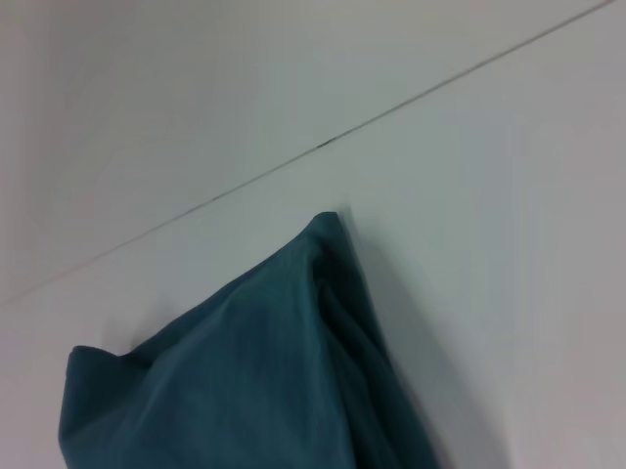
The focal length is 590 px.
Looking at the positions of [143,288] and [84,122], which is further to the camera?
[84,122]

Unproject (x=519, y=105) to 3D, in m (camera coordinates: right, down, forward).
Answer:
(0.107, -0.070, 0.317)

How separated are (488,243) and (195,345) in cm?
16.9

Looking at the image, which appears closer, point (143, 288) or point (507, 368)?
point (507, 368)

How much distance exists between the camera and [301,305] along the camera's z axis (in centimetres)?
31.0

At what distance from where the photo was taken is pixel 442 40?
366mm

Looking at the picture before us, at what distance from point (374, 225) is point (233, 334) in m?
0.104

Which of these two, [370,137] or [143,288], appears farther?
[143,288]

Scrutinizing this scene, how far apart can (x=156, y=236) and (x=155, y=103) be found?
0.489 feet

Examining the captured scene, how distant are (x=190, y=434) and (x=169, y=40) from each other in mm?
415

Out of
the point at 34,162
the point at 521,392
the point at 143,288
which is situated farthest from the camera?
the point at 34,162

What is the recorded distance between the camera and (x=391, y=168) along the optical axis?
14.11 inches

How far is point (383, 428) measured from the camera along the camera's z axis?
0.285 meters

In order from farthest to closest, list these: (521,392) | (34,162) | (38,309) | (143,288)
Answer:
(34,162)
(38,309)
(143,288)
(521,392)

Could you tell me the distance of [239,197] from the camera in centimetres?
44.4

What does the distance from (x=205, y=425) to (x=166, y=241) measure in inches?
8.22

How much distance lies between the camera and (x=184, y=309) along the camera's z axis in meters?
0.443

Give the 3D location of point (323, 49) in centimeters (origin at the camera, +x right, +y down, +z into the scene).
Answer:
(0.3, -13.8, 43.6)

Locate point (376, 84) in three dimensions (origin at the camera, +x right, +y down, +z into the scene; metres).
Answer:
(0.037, -0.100, 0.390)

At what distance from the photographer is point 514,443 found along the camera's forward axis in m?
0.266

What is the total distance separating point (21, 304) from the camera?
616 millimetres

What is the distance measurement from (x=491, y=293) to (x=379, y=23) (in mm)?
212

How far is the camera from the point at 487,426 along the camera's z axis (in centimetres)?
27.5
